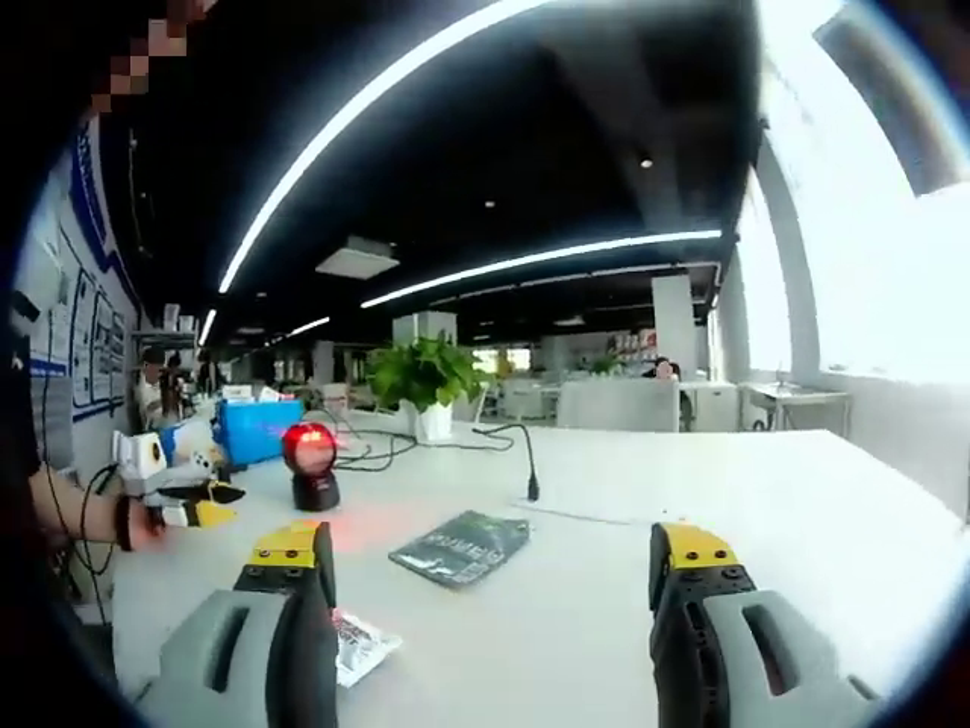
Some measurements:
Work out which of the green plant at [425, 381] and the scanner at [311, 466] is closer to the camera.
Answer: The scanner.
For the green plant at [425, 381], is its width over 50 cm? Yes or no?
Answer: No.
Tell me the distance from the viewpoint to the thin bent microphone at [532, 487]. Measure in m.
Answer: 0.474 m.
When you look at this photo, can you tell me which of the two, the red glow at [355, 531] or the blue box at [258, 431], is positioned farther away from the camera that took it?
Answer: The blue box.
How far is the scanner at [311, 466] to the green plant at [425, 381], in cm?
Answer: 49.9 cm.
